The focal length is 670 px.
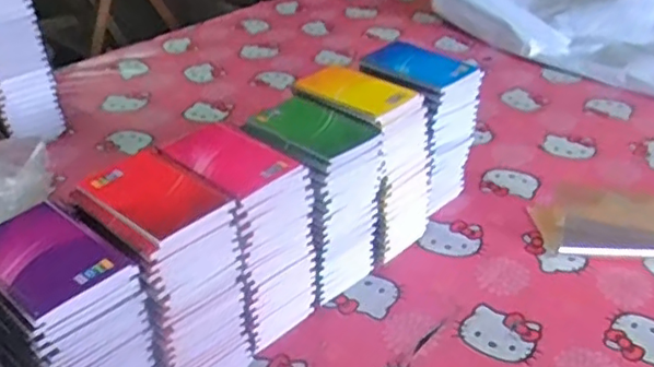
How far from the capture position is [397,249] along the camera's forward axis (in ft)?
2.720

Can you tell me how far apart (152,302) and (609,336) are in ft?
1.599

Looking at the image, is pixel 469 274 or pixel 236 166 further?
pixel 469 274

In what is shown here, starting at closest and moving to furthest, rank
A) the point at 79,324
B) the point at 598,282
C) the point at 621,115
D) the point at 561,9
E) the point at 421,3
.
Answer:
the point at 79,324
the point at 598,282
the point at 621,115
the point at 561,9
the point at 421,3

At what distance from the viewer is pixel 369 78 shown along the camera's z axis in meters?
0.817

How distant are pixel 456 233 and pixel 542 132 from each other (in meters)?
0.332

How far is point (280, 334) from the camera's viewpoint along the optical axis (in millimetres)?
723

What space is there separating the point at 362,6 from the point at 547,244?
94.1 cm

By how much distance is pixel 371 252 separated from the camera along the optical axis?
2.623 feet

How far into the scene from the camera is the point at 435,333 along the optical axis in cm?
72.7

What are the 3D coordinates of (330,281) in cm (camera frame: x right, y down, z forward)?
(0.4, 11.1, 75.5)

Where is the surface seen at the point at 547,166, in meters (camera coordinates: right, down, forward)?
(0.349, -0.027, 1.054)

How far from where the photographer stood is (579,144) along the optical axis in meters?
1.059

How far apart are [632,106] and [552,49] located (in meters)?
0.193

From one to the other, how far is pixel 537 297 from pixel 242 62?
2.618ft

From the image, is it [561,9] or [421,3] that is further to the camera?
[421,3]

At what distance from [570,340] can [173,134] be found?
2.287 feet

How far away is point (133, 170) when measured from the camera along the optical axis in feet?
2.080

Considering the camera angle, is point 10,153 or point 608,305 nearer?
point 10,153

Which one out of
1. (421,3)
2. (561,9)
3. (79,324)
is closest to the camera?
(79,324)

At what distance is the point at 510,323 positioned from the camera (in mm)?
742

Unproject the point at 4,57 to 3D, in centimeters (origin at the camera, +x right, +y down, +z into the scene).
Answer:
(-48.9, -19.2, 101.3)

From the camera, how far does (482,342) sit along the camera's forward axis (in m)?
0.718
